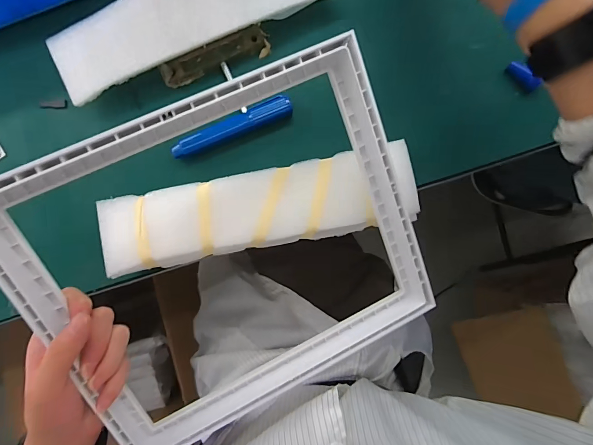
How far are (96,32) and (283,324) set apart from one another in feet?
1.390

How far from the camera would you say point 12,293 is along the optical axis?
0.235 m

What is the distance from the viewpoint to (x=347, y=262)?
572 mm

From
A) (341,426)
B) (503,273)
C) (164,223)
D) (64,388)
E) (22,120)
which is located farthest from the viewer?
(503,273)

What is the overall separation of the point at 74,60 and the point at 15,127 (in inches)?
4.42

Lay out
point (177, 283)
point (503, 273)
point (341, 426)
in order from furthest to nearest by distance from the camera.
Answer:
1. point (503, 273)
2. point (177, 283)
3. point (341, 426)

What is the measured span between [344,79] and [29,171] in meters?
0.256

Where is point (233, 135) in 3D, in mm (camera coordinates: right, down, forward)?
(-74, -100, 389)

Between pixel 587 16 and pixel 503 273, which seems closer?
pixel 587 16

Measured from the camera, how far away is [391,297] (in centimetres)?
36.8

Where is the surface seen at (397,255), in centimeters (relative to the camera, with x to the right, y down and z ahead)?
(10.3, 3.5, 35.5)

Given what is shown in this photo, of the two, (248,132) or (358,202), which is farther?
(248,132)

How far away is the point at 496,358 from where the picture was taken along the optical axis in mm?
831

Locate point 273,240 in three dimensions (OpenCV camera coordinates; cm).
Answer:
(-2.5, 2.0, 35.7)

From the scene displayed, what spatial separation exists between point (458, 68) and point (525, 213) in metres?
0.645

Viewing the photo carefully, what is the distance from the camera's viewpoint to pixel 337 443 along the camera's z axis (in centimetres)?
26.7

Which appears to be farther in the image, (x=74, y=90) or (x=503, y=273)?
(x=503, y=273)

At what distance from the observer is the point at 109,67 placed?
357 millimetres

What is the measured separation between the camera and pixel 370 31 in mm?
428

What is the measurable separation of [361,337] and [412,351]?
0.197 meters

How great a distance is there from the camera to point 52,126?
1.252 feet

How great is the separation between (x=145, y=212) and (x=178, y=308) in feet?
1.581

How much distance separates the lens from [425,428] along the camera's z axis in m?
0.270
